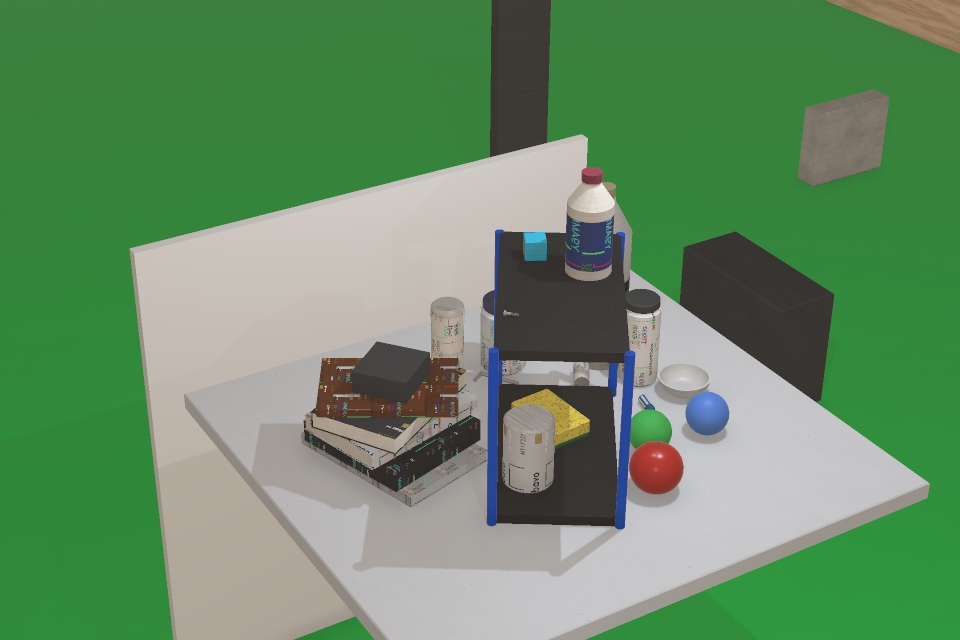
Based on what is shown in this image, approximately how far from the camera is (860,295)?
4424 mm

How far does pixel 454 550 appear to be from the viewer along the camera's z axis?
2360 mm

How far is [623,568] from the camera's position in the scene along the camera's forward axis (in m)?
2.328

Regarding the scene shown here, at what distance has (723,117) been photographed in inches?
212.74

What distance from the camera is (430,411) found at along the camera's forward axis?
2.442 m

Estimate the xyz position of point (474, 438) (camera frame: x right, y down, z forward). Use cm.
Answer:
(-0.8, 17.7, 254.4)

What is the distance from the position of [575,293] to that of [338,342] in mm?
714

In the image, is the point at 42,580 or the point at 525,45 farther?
the point at 525,45

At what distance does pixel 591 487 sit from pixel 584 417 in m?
0.142

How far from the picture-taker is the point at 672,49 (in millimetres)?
5903

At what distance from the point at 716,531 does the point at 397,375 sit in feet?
1.658

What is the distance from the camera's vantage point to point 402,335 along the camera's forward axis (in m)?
2.856

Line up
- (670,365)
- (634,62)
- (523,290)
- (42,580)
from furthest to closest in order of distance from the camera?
1. (634,62)
2. (42,580)
3. (670,365)
4. (523,290)

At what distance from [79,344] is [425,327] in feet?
5.213

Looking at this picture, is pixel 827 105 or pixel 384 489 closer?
pixel 384 489

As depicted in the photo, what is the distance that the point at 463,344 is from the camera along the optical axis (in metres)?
2.710

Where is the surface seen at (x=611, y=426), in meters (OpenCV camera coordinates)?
(0.201, 0.163, 2.598)
